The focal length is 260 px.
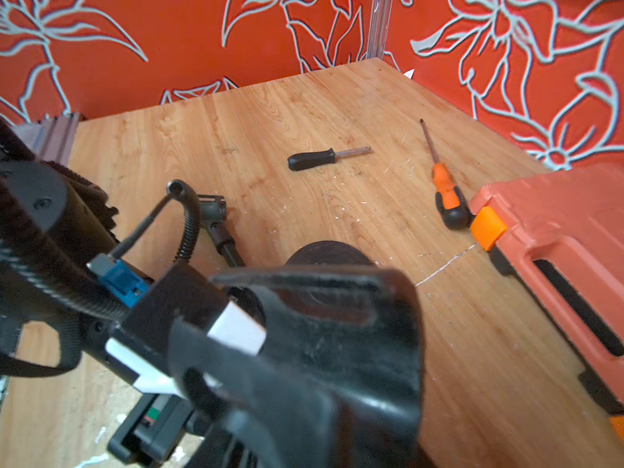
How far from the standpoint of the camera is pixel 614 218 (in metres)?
0.274

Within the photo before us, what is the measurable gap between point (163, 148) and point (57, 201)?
1.271 ft

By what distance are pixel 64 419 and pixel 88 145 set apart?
0.437 metres

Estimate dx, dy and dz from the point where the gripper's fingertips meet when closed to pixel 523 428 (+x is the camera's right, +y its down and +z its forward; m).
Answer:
(0.173, 0.099, 0.122)

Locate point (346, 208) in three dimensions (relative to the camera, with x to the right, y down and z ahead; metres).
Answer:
(0.048, -0.035, 0.367)

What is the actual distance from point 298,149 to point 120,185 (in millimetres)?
287

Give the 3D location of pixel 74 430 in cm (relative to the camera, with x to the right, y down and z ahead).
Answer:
(-19.7, 15.2, 21.9)

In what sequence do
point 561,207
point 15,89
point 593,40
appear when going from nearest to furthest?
point 561,207 < point 593,40 < point 15,89

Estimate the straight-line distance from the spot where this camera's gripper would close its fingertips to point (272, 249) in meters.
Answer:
0.238

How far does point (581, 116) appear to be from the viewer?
0.388 meters

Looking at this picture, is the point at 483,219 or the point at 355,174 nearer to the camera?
the point at 483,219

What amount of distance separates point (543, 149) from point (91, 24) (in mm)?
835

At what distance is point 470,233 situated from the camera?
33.7cm

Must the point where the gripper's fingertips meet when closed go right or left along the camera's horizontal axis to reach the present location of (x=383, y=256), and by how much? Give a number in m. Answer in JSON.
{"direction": "right", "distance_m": 0.086}

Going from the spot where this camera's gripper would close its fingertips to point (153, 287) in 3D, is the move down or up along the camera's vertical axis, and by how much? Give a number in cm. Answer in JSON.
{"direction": "up", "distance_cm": 3.2}

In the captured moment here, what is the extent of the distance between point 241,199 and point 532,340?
369mm

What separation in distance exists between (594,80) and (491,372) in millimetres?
410

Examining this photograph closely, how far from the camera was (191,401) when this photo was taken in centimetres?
7.9

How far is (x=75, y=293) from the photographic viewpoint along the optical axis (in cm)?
8.7

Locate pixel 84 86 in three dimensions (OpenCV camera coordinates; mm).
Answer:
(-471, -284, 529)

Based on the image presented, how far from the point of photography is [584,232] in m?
0.263

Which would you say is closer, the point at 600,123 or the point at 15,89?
the point at 600,123

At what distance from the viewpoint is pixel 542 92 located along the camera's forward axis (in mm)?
421

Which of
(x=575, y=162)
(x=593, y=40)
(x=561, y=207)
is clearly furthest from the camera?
(x=575, y=162)

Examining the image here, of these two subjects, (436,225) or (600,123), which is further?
(600,123)

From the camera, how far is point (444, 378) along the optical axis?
23.9 cm

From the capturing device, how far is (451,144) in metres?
0.454
